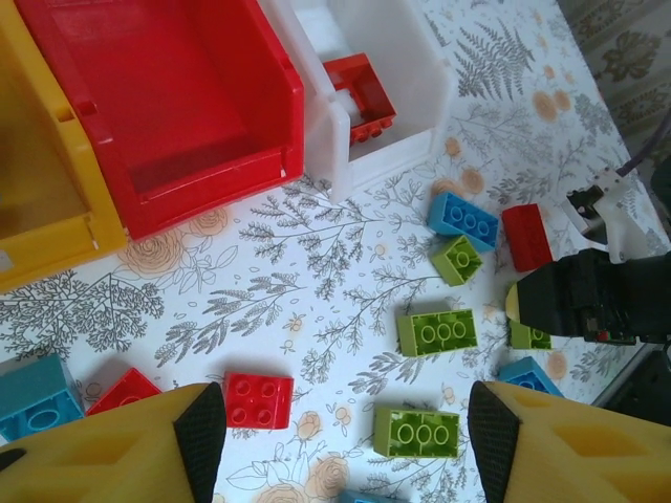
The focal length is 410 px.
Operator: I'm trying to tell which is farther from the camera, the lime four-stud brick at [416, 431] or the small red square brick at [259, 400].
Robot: The lime four-stud brick.
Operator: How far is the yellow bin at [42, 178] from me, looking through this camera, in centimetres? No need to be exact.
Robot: 24 centimetres.
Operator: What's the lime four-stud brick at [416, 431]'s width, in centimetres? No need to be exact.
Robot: 3 centimetres.
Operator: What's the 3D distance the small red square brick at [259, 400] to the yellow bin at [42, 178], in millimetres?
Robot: 186 millimetres.
